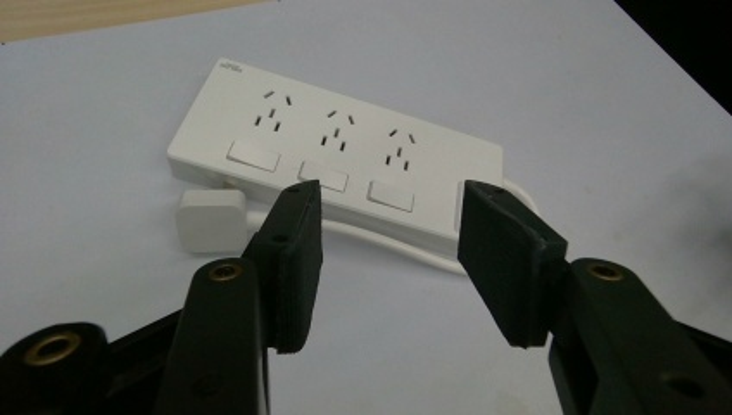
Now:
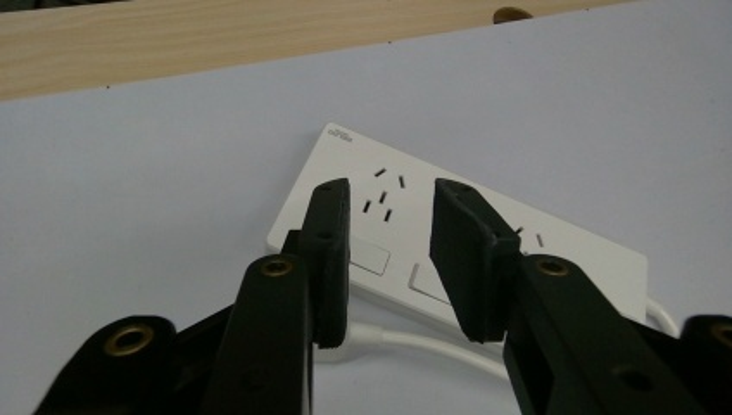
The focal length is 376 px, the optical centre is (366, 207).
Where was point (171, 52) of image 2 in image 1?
[70, 18]
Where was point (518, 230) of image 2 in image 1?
[394, 134]
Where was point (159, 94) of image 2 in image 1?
[58, 48]
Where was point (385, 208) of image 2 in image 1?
[275, 121]
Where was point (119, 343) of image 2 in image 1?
on the gripper
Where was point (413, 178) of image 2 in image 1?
[300, 98]
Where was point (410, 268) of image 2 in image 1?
[298, 165]
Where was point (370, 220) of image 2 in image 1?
[261, 131]
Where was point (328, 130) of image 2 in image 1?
[220, 64]
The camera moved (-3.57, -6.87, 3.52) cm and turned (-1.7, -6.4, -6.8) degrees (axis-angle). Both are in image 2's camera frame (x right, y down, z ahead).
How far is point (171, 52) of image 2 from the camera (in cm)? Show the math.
Same point in image 1: (70, 18)
Lens distortion: small
Without the rotation = (70, 18) rotated by (1.7, 6.4, 6.8) degrees = (152, -11)
Shift in y = -11 - 52 = -63 px
Pixels from centre = -11 - 207 = -218 px
Depth = (focal length * move down - pixels from centre * move ahead) / shift = (376 * (-6.87) - (-218) * 3.52) / (-63) = (-2583.12 - (-767.36)) / (-63) = -1815.76 / (-63) = 28.8 cm
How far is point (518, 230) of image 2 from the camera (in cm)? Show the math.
Same point in image 1: (394, 134)
Lens distortion: small
Without the rotation = (394, 134) rotated by (1.7, 6.4, 6.8) degrees = (446, 128)
Shift in y = 128 - 230 = -102 px
Pixels from centre = 128 - 207 = -79 px
Depth = (focal length * move down - pixels from centre * move ahead) / shift = (376 * (-6.87) - (-79) * 3.52) / (-102) = (-2583.12 - (-278.08)) / (-102) = -2305.04 / (-102) = 22.6 cm
